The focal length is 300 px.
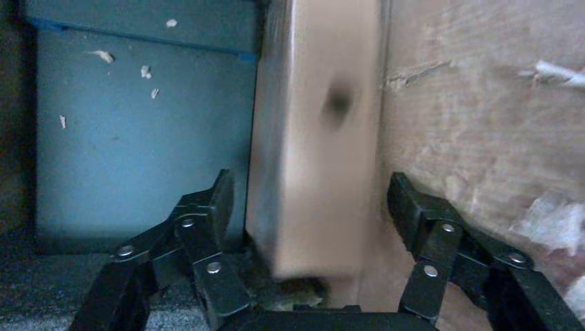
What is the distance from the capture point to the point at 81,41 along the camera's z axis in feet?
0.710
